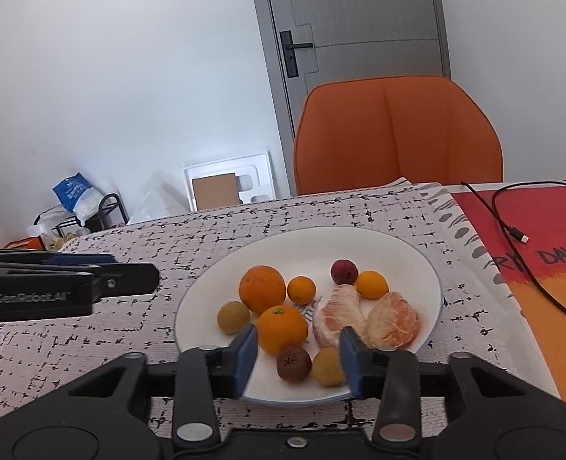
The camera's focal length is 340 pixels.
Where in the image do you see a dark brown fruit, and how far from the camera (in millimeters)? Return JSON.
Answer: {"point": [294, 363], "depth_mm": 213}
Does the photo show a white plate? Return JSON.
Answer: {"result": true}
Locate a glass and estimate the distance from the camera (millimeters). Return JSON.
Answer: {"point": null, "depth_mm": null}
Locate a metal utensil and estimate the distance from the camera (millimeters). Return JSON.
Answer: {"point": null, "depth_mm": null}
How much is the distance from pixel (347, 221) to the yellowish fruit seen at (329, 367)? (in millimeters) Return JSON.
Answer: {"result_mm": 242}
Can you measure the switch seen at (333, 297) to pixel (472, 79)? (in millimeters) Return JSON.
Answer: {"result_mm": null}
